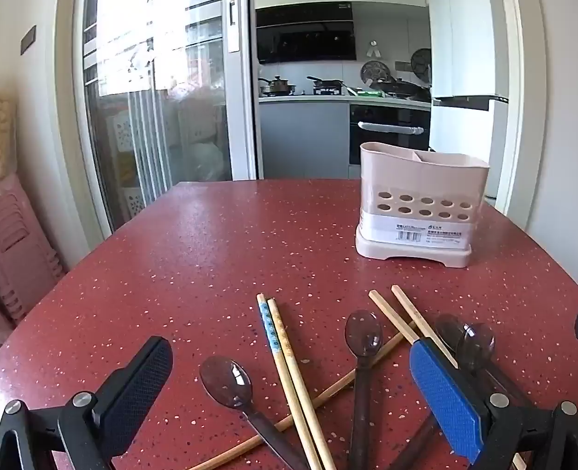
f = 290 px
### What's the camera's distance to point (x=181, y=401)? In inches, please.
The camera sees point (x=181, y=401) at a depth of 6.8 inches.

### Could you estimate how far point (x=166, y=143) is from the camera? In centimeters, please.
Along the camera's viewing axis, point (x=166, y=143) is 78.1 centimeters out.

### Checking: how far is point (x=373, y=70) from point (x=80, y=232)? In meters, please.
Straight-line distance, point (x=373, y=70) to point (x=80, y=232): 2.340 meters.

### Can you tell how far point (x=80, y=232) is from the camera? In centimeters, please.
Point (x=80, y=232) appears at a camera distance of 93.7 centimeters.

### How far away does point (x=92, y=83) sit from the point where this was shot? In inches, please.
The camera sees point (x=92, y=83) at a depth of 28.2 inches.

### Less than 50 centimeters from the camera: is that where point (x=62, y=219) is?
No.

